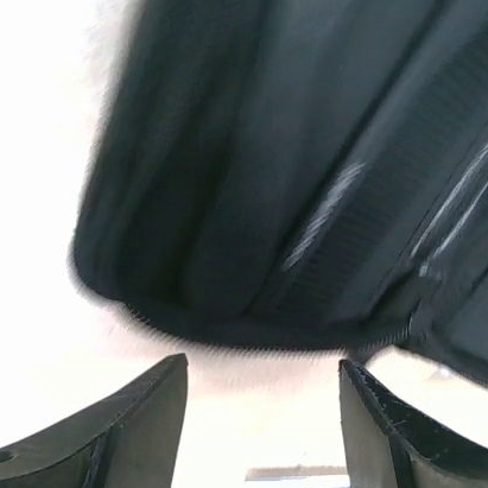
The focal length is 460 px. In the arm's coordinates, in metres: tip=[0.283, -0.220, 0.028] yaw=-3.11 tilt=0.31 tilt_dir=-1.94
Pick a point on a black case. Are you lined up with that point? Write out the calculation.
Black case: pixel (424, 177)
Going straight down, the gripper lands at: (259, 341)
Gap right in the image ≈ 0.048 m
Gap up in the image ≈ 0.057 m
Image right, in the arm's axes = (cos(yaw), sin(yaw)) = (cos(-3.11), sin(-3.11)) = (-1.000, -0.032)
Image up, in the arm's axes = (-sin(yaw), cos(yaw)) = (0.032, -1.000)
Move = gap right × image right + gap up × image up = 0.048 × (-1.000, -0.032) + 0.057 × (0.032, -1.000) = (-0.046, -0.059) m
New position = tip + move = (0.283, -0.220) + (-0.046, -0.059) = (0.237, -0.279) m
Length of the move = √((-0.046)² + (-0.059)²) = 0.075 m
Lined up (within 0.02 m)? 0.075 ≥ 0.02, so no
